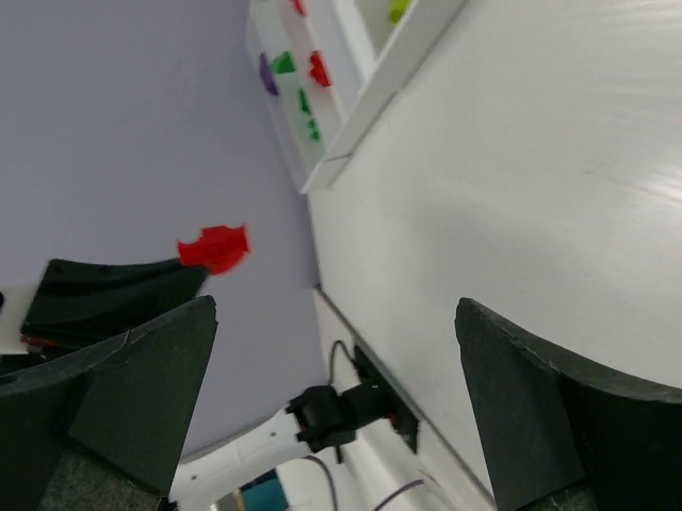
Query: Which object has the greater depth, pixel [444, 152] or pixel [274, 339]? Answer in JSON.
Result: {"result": "pixel [274, 339]"}
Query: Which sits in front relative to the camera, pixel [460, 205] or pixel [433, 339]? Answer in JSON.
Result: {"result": "pixel [460, 205]"}
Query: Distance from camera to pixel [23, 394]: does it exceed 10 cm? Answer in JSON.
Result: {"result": false}
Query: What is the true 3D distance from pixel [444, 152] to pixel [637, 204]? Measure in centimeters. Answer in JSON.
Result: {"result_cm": 16.6}
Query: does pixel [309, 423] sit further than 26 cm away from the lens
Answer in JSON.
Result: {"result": true}
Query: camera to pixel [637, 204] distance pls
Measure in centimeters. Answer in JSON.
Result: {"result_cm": 21.9}
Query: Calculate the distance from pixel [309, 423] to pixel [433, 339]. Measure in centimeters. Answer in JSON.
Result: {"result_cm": 24.5}
